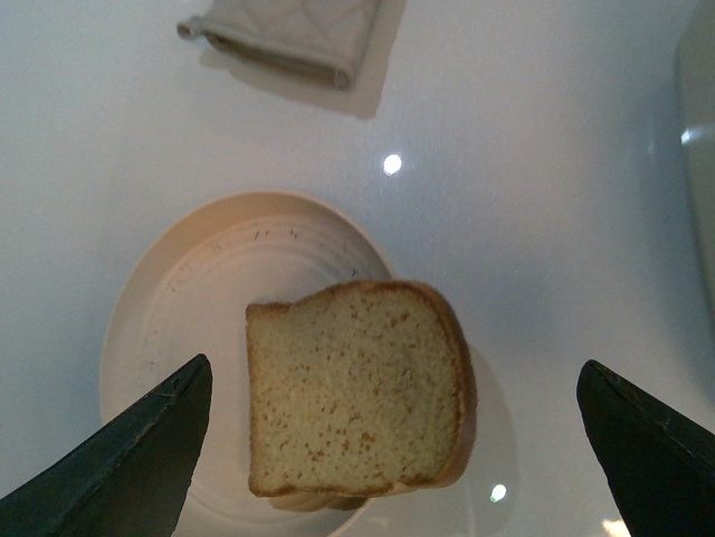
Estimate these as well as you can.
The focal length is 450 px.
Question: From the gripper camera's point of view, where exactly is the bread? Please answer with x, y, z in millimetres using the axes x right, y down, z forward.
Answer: (3, 60, 223)

